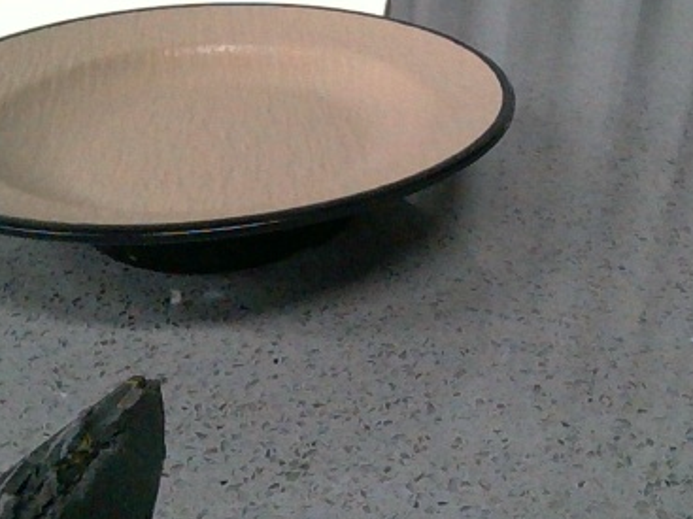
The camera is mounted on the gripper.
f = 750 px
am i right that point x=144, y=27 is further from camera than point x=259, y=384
Yes
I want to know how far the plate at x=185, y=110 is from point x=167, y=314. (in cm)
~11.7 cm
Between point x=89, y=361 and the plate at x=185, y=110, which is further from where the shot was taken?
The plate at x=185, y=110
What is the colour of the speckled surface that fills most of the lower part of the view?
The speckled surface is grey.
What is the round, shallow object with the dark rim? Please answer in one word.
Plate
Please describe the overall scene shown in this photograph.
An empty beige plate with a dark rim rests on a grey, speckled surface and is partly cut off by the left edge of the view. A dark, worn-looking tip, probably part of the gripper, protrudes into the lower left corner. A bright white area is visible behind the plate at the top.
